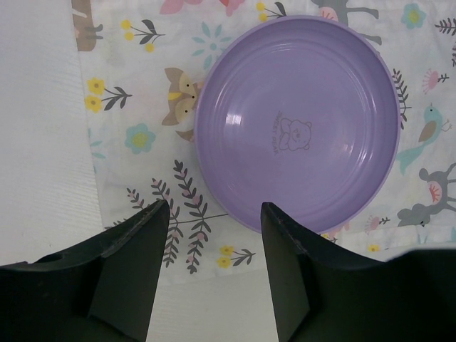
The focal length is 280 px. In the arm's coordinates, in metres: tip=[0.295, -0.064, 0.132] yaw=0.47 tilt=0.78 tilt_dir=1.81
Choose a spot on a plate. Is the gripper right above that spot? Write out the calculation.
Plate: pixel (299, 121)
Going straight down, the gripper lands at: (192, 177)
Error right in the image: about 0.104 m
Error up in the image: about 0.053 m
Image right, in the arm's axes = (cos(yaw), sin(yaw)) = (cos(0.47), sin(0.47)) = (0.892, 0.453)
Image up, in the arm's axes = (-sin(yaw), cos(yaw)) = (-0.453, 0.892)
Move = error right * image right + error up * image up = 0.104 * (0.892, 0.453) + 0.053 * (-0.453, 0.892) = (0.069, 0.094) m
New position = tip + move = (0.295, -0.064) + (0.069, 0.094) = (0.364, 0.030) m
Length of the move = sqrt(0.069^2 + 0.094^2) = 0.117 m
Lined up (within 0.02 m)? 0.117 >= 0.02, so no
